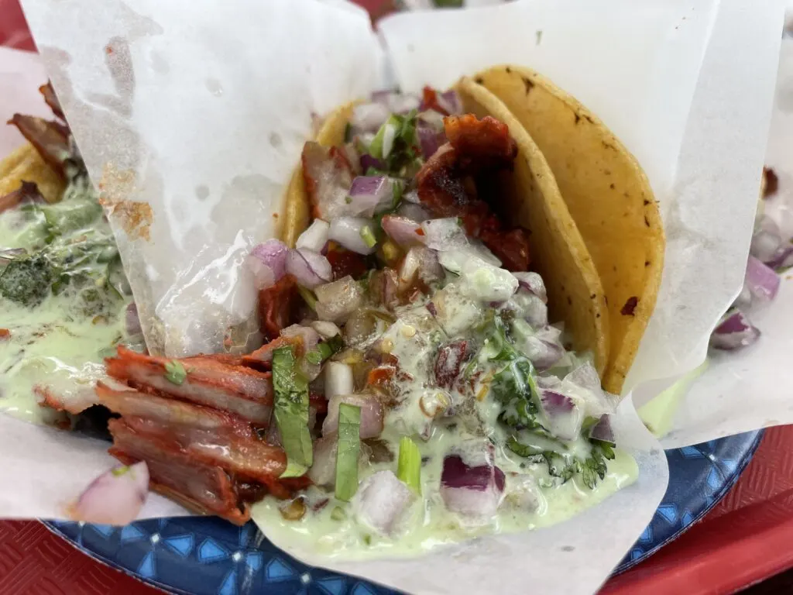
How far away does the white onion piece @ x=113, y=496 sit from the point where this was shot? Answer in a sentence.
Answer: The white onion piece @ x=113, y=496 has a depth from the camera of 19.6 cm.
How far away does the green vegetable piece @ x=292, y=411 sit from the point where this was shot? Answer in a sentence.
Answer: The green vegetable piece @ x=292, y=411 has a depth from the camera of 21.3 cm.
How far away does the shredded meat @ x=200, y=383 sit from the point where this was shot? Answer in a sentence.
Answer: The shredded meat @ x=200, y=383 has a depth from the camera of 20.8 cm.
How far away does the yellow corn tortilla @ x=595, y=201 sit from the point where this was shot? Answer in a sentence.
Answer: The yellow corn tortilla @ x=595, y=201 has a depth from the camera of 24.3 cm.
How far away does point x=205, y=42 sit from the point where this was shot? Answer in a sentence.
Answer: Point x=205, y=42 has a depth from the camera of 24.4 cm.
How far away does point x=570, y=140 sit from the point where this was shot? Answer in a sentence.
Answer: Point x=570, y=140 has a depth from the camera of 24.6 cm.
